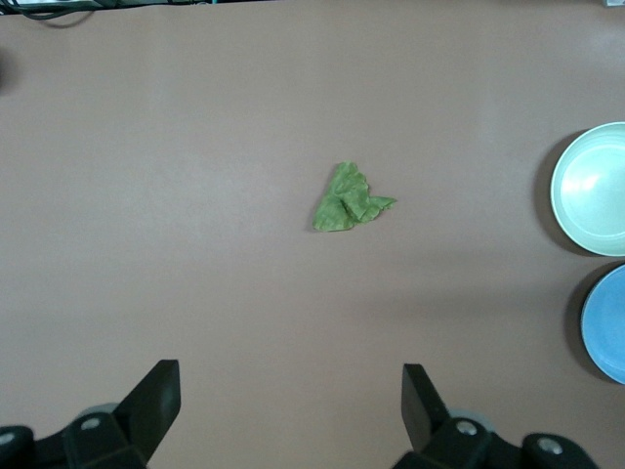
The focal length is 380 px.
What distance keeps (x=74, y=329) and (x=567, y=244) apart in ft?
2.644

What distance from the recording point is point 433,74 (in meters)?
0.586

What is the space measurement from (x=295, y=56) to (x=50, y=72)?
0.398m

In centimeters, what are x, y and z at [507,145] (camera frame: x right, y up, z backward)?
(29.9, 14.6, -58.6)

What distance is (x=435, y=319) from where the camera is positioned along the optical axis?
0.599 meters

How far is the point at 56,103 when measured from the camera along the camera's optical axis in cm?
60.8

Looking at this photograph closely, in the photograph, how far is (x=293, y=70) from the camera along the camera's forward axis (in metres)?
0.594

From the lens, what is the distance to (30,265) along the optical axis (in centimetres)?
61.8

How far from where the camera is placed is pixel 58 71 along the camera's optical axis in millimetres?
606

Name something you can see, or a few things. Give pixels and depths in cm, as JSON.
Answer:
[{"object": "blue plate", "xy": [607, 325], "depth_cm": 58.3}, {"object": "mint plate", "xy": [595, 191], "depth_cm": 57.7}]

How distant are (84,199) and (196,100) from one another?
245mm

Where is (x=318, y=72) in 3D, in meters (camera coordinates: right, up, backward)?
(0.005, 0.260, -0.592)

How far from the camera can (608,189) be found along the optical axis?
1.892 feet

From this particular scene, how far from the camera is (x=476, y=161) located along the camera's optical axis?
58.9cm

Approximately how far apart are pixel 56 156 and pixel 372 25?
549 millimetres
